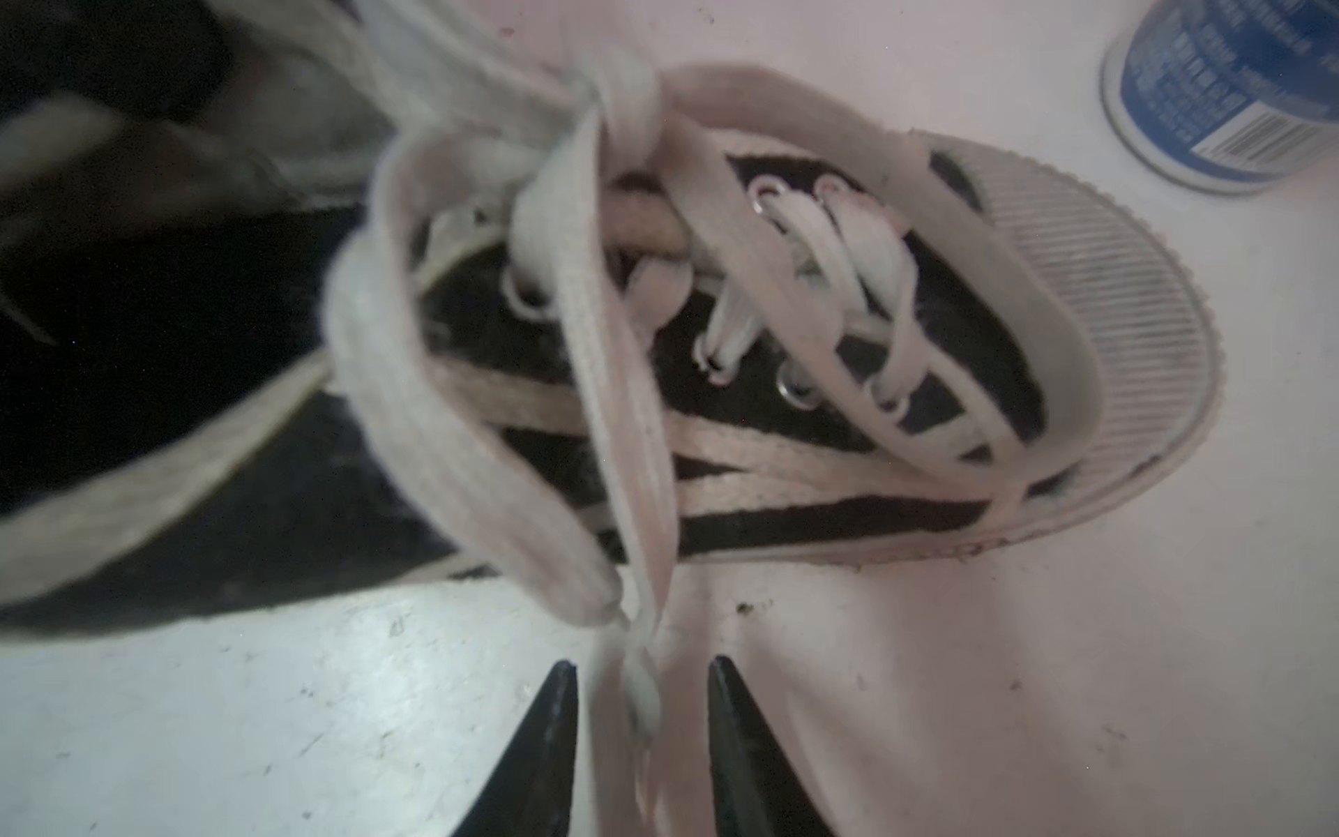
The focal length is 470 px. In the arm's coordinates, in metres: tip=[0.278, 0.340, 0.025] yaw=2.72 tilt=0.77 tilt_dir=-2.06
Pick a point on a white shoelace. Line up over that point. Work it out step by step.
White shoelace: at (537, 137)
Spot straight below the gripper: (649, 673)
Error right in the image ≈ -0.018 m
Error up in the image ≈ 0.064 m
Image right, in the arm's axes = (cos(yaw), sin(yaw)) = (cos(2.72), sin(2.72)) = (-0.912, 0.409)
Image up, in the arm's axes = (-sin(yaw), cos(yaw)) = (-0.409, -0.912)
Move = error right · image right + error up · image up = -0.018 · (-0.912, 0.409) + 0.064 · (-0.409, -0.912) = (-0.010, -0.066) m
Goal = tip + move = (0.278, 0.340) + (-0.010, -0.066) = (0.268, 0.274) m
Length of the move = √((-0.010)² + (-0.066)²) = 0.067 m
Lined up already (within 0.02 m)? 0.067 ≥ 0.02, so no
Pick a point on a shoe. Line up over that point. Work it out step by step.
Shoe: at (936, 399)
Spot straight below the gripper: (649, 673)
Error right in the image ≈ 0.051 m
Error up in the image ≈ 0.049 m
Image right, in the arm's axes = (cos(yaw), sin(yaw)) = (cos(2.72), sin(2.72)) = (-0.912, 0.409)
Image up, in the arm's axes = (-sin(yaw), cos(yaw)) = (-0.409, -0.912)
Move = error right · image right + error up · image up = 0.051 · (-0.912, 0.409) + 0.049 · (-0.409, -0.912) = (-0.067, -0.024) m
Goal = tip + move = (0.278, 0.340) + (-0.067, -0.024) = (0.211, 0.316) m
Length of the move = √((-0.067)² + (-0.024)²) = 0.071 m
Lined up already (within 0.02 m)? 0.071 ≥ 0.02, so no
